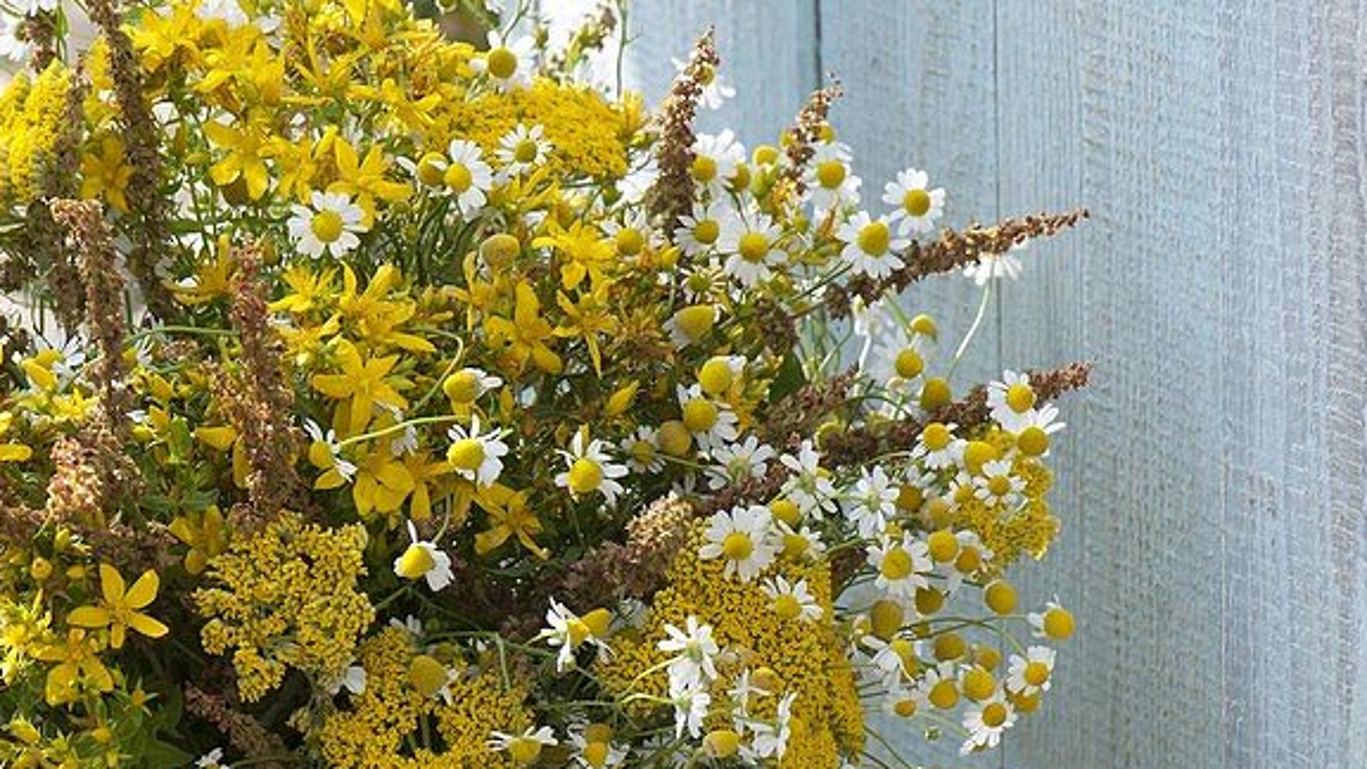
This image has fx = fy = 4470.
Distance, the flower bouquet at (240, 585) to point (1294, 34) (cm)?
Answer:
About 31.3 cm apart.
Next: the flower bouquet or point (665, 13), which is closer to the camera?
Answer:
The flower bouquet is nearer.
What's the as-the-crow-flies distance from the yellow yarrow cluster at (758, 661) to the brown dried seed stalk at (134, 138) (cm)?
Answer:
Straight line: 22.1 cm.
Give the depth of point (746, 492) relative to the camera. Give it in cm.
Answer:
I'd say 119.9 cm.
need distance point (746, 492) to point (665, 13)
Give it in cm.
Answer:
Somewhere around 41.9 cm.
